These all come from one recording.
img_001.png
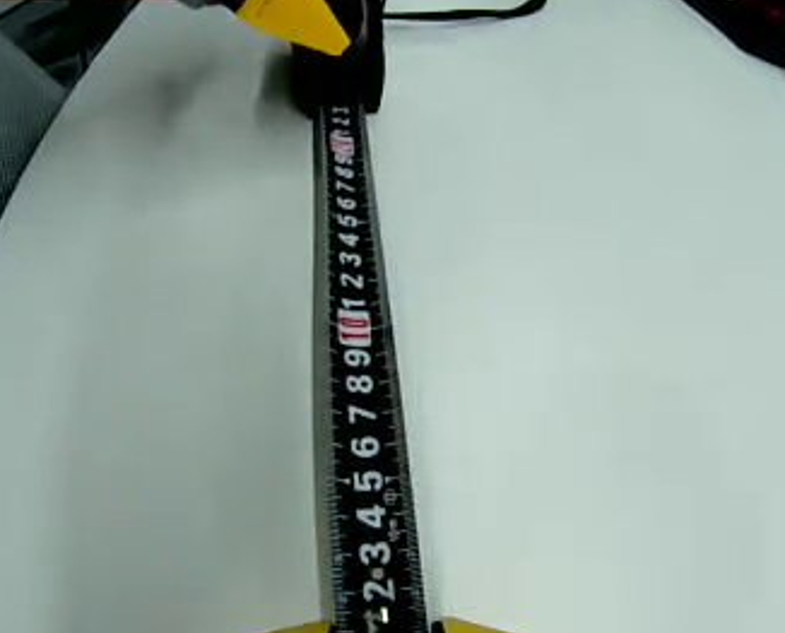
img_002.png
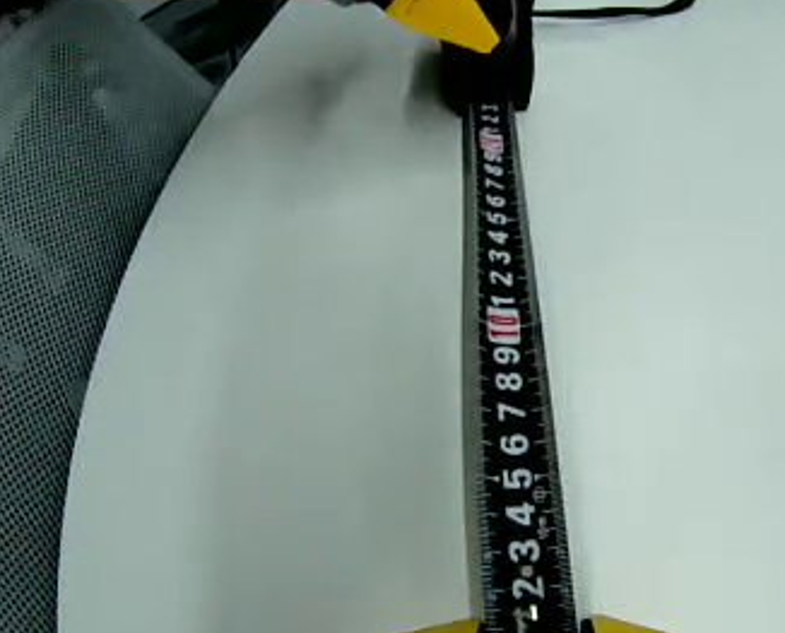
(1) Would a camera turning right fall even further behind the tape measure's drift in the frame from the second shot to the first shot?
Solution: Yes
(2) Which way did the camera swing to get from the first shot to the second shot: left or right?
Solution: Left
